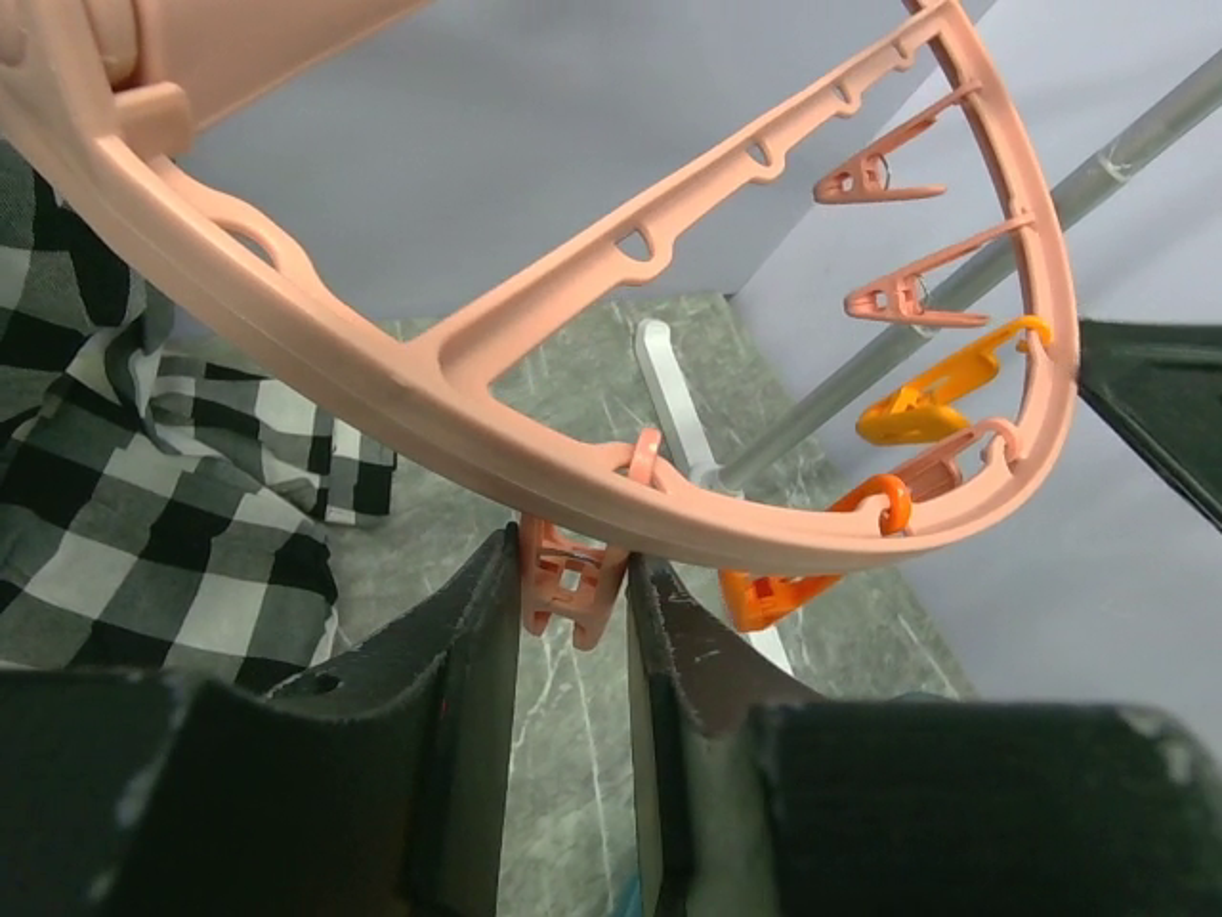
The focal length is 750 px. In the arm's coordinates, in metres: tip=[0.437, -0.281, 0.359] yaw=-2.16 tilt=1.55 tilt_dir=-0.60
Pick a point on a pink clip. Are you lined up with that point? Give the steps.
Pink clip: pixel (554, 558)
Where the gripper would land if lowered vertically: (291, 849)
Offset right in the picture ≈ -0.009 m (as if seen from straight overhead; perspective puts the point's pixel right of the landing spot)
Offset up in the picture ≈ -0.008 m (as if seen from straight overhead; perspective puts the point's pixel above the landing spot)
Picture right, in the arm's axes = (cos(yaw), sin(yaw)) = (cos(-2.16), sin(-2.16)) = (-0.556, -0.831)
Picture up, in the arm's axes = (-sin(yaw), cos(yaw)) = (0.831, -0.556)
Move = offset right · picture right + offset up · picture up = -0.009 · (-0.556, -0.831) + (-0.008) · (0.831, -0.556) = (-0.002, 0.012) m
Target = tip + move = (0.437, -0.281) + (-0.002, 0.012) = (0.435, -0.269) m
Distance to move = √((-0.002)² + 0.012²) = 0.012 m
Lined up (within 0.02 m)? 0.012 < 0.02, so yes
